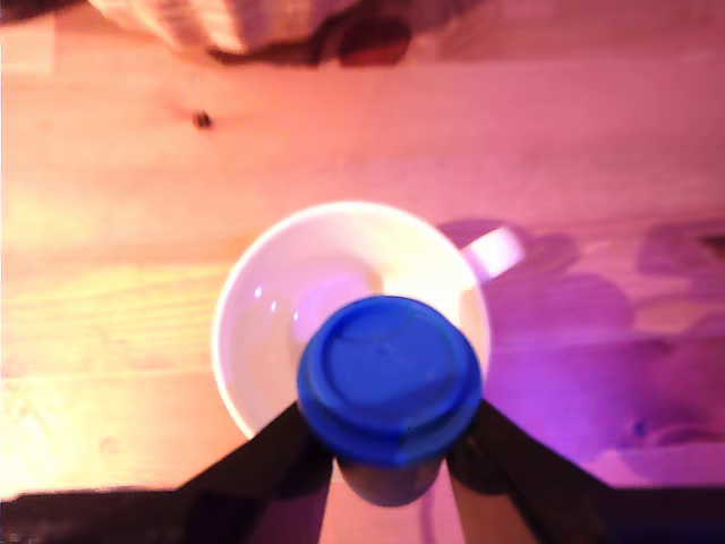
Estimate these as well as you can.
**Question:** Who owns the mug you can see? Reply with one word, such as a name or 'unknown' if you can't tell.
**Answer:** Unknown

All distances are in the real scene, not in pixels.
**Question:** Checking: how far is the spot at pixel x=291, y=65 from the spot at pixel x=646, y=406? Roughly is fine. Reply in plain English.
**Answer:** Just about 23 centimeters.

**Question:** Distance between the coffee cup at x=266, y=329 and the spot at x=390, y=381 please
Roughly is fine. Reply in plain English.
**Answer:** Estimated: 11 centimeters.

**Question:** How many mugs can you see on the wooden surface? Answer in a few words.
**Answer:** One mug

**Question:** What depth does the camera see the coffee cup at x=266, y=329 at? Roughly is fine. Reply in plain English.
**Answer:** About 19 centimeters.

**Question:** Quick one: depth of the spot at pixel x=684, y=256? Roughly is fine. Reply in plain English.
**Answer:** Roughly 24 centimeters from the viewpoint.

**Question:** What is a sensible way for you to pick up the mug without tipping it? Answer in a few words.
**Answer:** Grip gently, keep it upright

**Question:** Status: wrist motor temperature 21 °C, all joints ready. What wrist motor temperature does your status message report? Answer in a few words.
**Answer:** 21 °C

